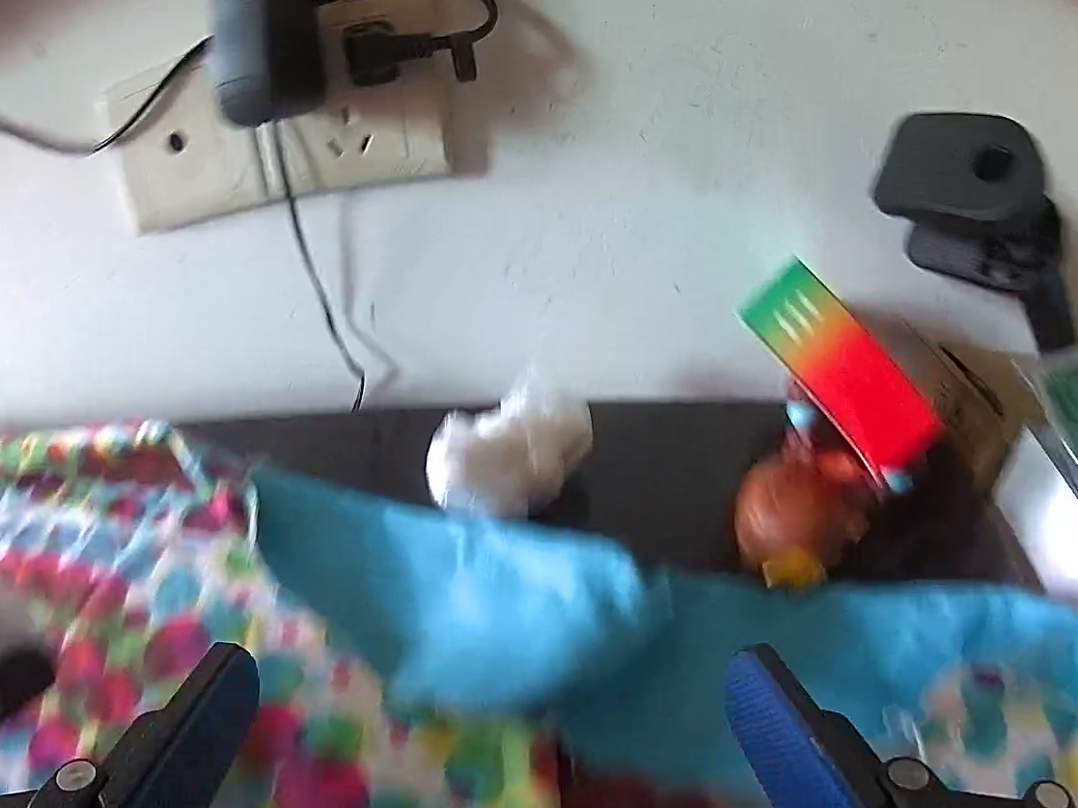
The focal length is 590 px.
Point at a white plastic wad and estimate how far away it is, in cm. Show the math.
Pixel: (513, 445)
Edge pixels: (489, 411), (539, 508)
Size in the image = √((539 - 489)² + (508 - 411)²) = 109 px
Actual size ≈ 4.2 cm
Depth = focal length · actual size / size in the image = 590 · 4.2 / 109 = 22.7 cm
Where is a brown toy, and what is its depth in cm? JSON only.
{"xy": [784, 513], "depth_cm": 18.0}
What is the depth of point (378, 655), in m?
0.20
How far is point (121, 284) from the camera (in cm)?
27.9
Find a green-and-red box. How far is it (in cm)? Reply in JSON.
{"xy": [842, 368], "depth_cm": 16.1}
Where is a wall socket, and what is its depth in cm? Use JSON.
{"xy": [262, 146], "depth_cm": 22.0}
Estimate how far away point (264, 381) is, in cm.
31.7
